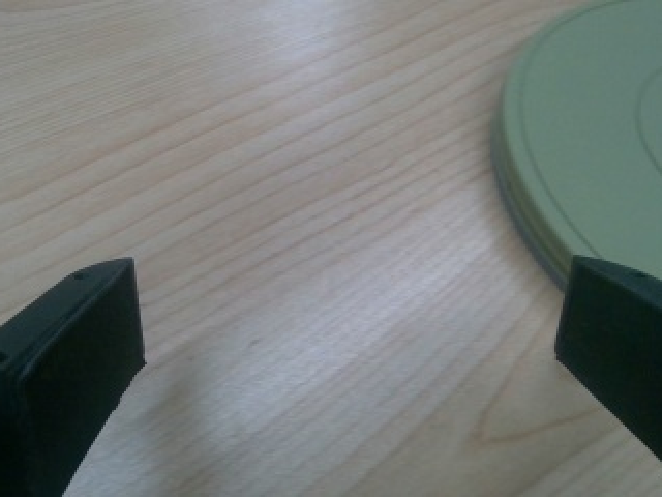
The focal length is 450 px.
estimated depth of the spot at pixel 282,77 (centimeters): 16.9
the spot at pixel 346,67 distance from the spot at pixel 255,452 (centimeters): 13.8
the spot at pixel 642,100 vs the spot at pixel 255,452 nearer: spot at pixel 255,452
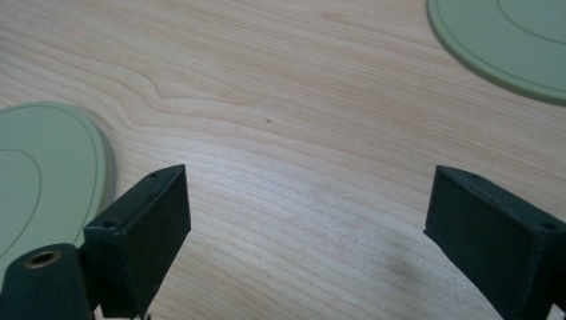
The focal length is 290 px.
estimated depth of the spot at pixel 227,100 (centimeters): 18.5
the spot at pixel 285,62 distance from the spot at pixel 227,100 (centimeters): 4.6
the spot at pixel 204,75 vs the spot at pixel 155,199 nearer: spot at pixel 155,199
